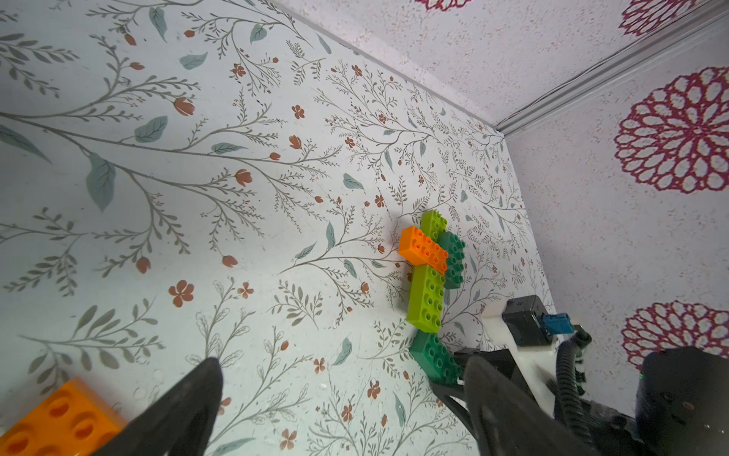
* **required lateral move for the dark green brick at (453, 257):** Right
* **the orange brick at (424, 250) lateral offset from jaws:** 9.2 cm right
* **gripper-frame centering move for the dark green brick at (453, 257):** 13.9 cm right, 9.6 cm down
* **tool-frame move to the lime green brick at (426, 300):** 8.9 cm right, 11.0 cm down, 15.6 cm forward
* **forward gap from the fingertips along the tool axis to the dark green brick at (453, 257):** 21.6 cm
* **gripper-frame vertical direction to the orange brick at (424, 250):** Down
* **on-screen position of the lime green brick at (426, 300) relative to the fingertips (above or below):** Above
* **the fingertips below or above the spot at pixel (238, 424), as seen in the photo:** Above
